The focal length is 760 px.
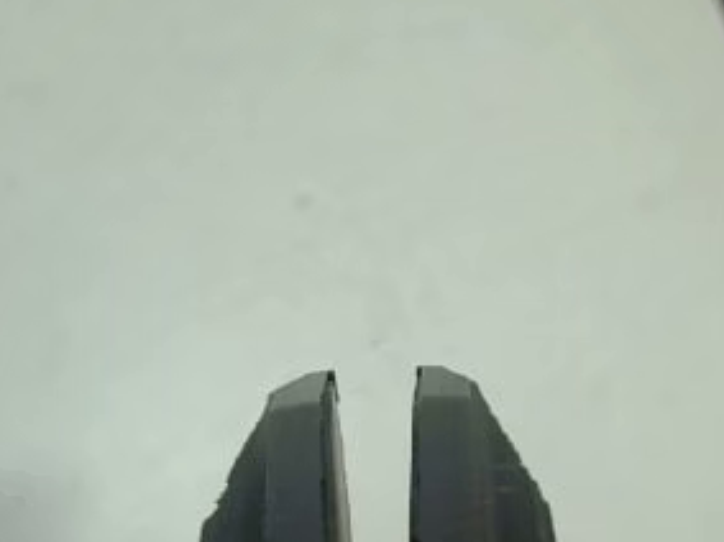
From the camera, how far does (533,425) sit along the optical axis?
273 mm

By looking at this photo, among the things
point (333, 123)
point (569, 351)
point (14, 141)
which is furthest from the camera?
point (569, 351)

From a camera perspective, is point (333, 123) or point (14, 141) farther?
point (333, 123)

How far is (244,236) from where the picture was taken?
216mm

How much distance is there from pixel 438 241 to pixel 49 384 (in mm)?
147

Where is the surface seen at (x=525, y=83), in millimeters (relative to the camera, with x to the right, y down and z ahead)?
(71, -79, 346)

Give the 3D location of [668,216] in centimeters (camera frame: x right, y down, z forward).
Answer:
(15.8, -2.8, 40.0)

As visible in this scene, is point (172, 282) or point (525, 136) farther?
point (525, 136)

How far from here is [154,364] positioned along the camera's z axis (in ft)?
0.60

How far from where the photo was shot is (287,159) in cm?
23.7

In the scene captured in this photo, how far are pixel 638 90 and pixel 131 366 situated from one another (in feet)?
1.09

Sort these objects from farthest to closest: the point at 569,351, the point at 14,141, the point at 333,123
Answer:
the point at 569,351 → the point at 333,123 → the point at 14,141

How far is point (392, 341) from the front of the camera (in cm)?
23.9

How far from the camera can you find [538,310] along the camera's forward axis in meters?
0.30

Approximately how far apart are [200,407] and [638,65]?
0.34 metres

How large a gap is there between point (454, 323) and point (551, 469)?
6.8 centimetres

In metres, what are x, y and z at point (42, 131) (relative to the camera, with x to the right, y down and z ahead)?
(-0.074, -0.031, 0.188)

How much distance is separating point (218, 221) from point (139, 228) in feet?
0.08

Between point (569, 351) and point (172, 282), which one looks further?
point (569, 351)

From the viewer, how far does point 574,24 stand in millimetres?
391

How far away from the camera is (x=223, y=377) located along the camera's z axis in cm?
19.4

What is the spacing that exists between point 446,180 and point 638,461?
0.15 m

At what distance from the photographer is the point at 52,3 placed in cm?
20.3
